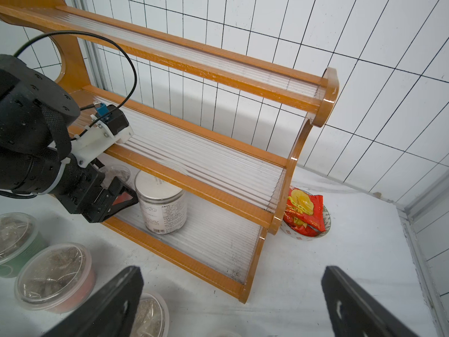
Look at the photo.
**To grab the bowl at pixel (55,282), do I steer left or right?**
left

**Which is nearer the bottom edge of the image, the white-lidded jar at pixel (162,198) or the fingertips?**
the fingertips

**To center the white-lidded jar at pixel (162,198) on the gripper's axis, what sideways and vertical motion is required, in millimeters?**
114 to the left, 85 down

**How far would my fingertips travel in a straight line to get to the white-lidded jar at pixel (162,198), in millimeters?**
232

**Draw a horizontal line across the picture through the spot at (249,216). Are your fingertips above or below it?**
below

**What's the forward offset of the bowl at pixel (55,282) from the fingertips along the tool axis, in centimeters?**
9.6

